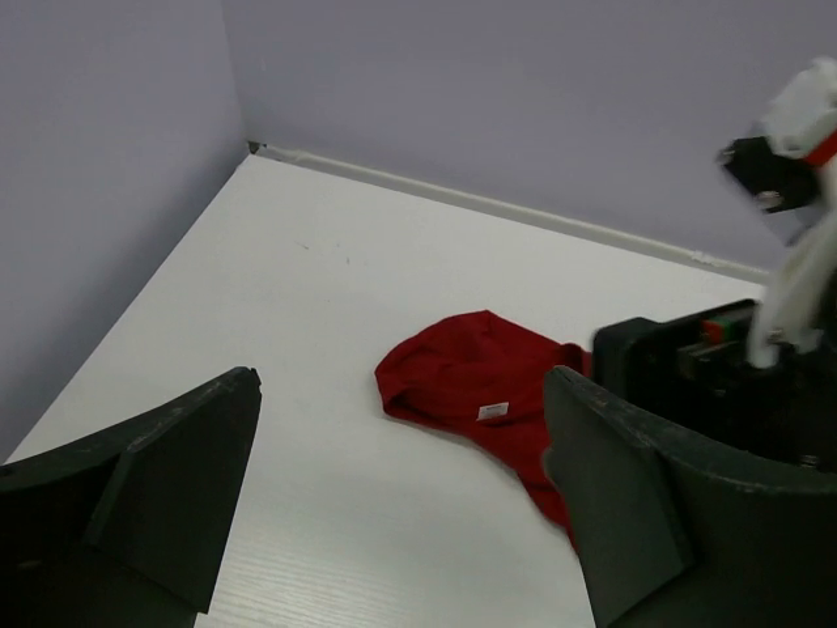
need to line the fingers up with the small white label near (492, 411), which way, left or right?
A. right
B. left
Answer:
A
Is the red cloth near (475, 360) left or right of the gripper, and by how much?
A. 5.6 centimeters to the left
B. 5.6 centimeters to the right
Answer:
B
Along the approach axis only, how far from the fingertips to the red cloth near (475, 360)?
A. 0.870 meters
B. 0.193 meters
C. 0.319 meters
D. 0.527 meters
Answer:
B
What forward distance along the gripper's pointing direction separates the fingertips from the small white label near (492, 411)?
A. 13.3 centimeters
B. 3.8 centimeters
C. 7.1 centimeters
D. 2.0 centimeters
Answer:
A
